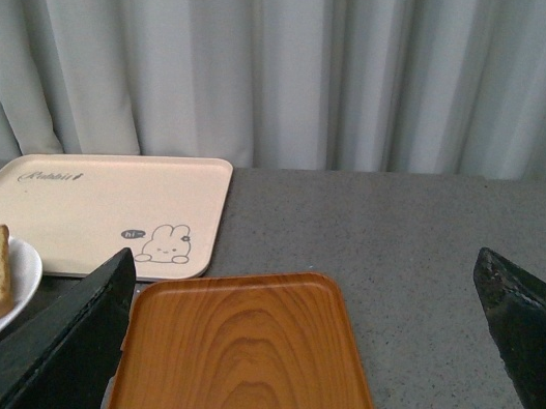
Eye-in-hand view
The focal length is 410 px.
To land the fingertips on the plate @ (24,258), translate the gripper 26 centimeters left, 23 centimeters down and 25 centimeters forward.
